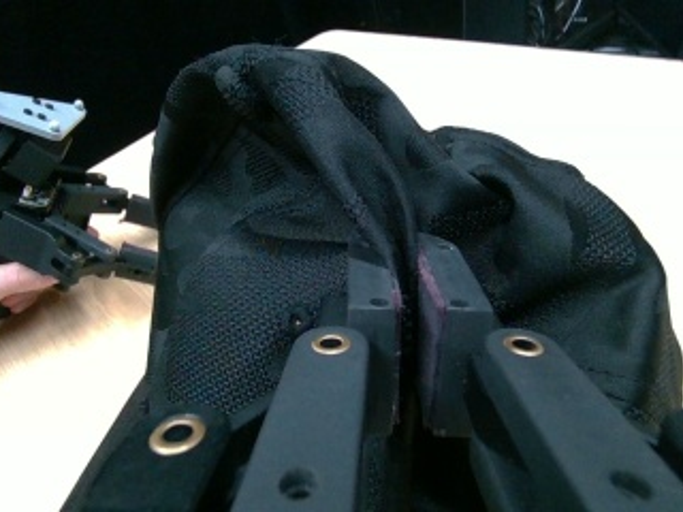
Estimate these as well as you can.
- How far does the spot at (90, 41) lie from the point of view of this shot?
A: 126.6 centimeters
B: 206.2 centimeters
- A
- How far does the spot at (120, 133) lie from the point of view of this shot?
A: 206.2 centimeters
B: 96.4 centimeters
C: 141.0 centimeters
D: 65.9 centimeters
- C
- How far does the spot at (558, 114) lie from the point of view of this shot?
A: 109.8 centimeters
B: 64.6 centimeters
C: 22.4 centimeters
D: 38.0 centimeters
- D
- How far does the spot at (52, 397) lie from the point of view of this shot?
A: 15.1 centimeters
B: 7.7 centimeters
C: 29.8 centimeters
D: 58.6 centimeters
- C
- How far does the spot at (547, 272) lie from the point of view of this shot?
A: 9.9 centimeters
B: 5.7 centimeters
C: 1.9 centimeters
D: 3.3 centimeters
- A
